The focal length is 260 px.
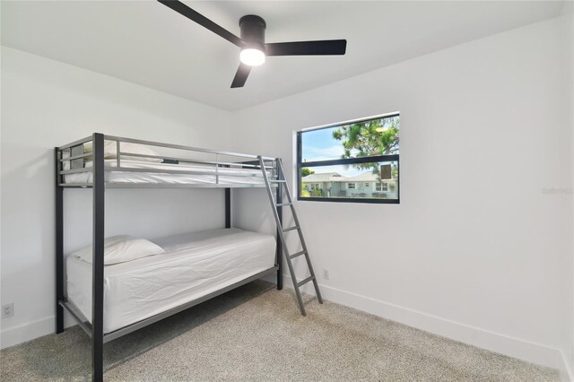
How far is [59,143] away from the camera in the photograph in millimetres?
2332

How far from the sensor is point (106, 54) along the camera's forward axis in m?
2.20

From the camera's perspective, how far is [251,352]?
200cm

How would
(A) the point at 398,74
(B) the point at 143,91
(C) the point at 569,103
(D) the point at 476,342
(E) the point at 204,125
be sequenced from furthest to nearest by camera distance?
(E) the point at 204,125 > (B) the point at 143,91 > (A) the point at 398,74 > (D) the point at 476,342 > (C) the point at 569,103

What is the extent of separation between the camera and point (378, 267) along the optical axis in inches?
101

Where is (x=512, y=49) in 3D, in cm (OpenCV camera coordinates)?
(167, -104, 192)

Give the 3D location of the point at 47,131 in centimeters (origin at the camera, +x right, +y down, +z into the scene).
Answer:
(-210, -52, 227)

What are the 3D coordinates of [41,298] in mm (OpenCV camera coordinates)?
(-2128, 930, 2252)

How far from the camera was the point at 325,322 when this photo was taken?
7.97 ft

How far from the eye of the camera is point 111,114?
2.66 meters

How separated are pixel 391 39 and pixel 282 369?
2.59 metres

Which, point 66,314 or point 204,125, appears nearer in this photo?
point 66,314

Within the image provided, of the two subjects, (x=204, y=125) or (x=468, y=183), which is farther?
(x=204, y=125)

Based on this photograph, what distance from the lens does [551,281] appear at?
1.82 m

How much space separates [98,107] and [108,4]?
1.25 m

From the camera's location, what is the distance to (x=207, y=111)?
359cm

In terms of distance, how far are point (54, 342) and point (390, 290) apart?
2.96m

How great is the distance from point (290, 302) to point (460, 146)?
2220 mm

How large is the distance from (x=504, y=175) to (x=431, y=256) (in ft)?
2.77

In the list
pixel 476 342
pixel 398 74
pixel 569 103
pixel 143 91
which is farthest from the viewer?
pixel 143 91

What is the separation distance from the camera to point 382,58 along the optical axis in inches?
92.2

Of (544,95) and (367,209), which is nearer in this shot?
(544,95)

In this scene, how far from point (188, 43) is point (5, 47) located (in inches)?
58.4
